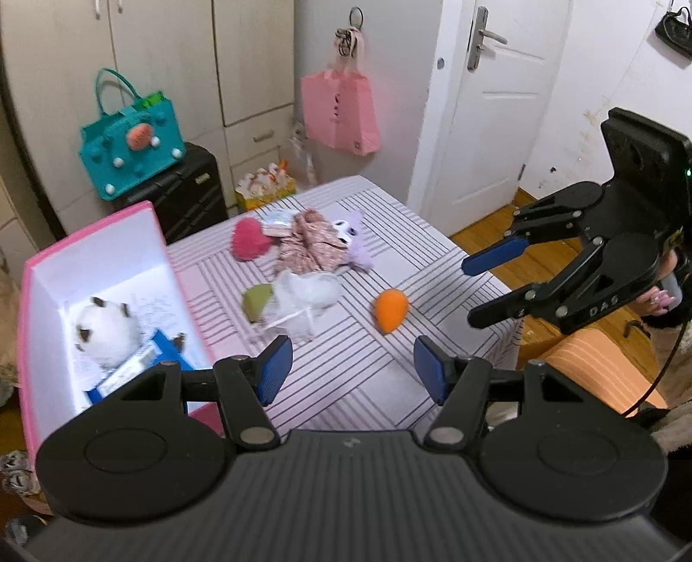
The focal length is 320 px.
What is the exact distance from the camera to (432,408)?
312mm

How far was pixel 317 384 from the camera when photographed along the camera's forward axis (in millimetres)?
325

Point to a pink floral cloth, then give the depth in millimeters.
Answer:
[309, 244], 394 millimeters

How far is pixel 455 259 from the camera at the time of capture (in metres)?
0.470

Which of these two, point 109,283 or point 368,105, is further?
point 368,105

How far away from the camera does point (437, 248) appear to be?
1.586ft

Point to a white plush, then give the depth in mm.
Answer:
[106, 331], 269 mm

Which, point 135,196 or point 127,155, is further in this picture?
point 135,196

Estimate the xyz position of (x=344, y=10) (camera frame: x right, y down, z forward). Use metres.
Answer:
(-0.017, -0.862, 0.831)

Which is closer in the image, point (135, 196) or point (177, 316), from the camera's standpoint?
point (177, 316)

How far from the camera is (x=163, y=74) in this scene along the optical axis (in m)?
0.768

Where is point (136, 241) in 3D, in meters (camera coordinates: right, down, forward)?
(-0.283, -0.035, 0.362)

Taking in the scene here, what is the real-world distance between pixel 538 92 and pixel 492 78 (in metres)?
0.456

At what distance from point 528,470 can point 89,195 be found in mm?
1184

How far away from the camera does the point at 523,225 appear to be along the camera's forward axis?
0.760 feet

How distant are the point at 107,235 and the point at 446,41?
0.894 metres

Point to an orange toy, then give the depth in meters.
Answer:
(390, 310), 0.364 meters

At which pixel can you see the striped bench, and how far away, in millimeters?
(372, 381), 331 millimeters

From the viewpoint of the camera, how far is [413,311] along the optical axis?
0.399 m

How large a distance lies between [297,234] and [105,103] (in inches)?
33.07

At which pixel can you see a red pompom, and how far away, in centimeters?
(250, 238), 42.2 centimeters

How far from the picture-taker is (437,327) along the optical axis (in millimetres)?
385
